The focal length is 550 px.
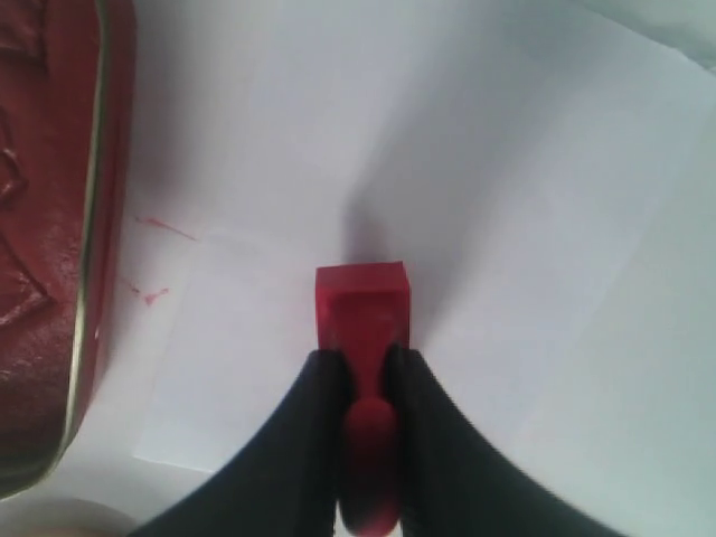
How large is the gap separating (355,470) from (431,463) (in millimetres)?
27

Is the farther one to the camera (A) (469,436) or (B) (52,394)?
(B) (52,394)

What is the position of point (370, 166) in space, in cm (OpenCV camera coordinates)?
(0.4, -1.9, 13.3)

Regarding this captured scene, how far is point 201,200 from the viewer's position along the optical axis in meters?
0.133

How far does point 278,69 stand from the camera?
0.125 m

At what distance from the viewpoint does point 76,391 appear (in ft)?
0.412

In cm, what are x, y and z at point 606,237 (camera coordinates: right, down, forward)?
(6.5, -0.2, 14.4)

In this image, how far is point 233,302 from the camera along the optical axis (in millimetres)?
141

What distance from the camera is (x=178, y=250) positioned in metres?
0.136

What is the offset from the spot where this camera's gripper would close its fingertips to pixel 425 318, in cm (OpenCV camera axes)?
(1.7, -1.2, 2.7)

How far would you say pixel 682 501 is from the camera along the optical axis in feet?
0.560

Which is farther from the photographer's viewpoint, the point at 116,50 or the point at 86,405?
the point at 86,405

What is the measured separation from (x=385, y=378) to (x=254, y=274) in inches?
1.92

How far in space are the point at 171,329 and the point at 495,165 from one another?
92 millimetres

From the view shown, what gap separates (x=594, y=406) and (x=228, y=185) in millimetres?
119

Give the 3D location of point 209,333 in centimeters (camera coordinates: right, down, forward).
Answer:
(-3.8, 2.3, 14.3)

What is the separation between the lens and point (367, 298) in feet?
0.383

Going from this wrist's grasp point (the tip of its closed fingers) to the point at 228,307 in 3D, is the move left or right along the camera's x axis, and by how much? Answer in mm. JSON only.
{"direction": "left", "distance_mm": 34}

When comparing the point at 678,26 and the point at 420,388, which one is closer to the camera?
the point at 420,388

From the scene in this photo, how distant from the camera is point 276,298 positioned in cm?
14.2

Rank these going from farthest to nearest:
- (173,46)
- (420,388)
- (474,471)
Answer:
1. (173,46)
2. (420,388)
3. (474,471)

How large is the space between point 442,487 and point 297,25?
3.86 inches

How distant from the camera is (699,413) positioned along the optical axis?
16.2cm

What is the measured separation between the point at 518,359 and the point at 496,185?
1.96 inches

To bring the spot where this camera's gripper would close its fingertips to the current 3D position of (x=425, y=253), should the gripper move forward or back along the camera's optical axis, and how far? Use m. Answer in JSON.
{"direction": "forward", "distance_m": 0.022}

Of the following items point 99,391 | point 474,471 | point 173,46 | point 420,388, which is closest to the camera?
point 474,471

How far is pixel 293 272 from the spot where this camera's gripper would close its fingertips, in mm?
36
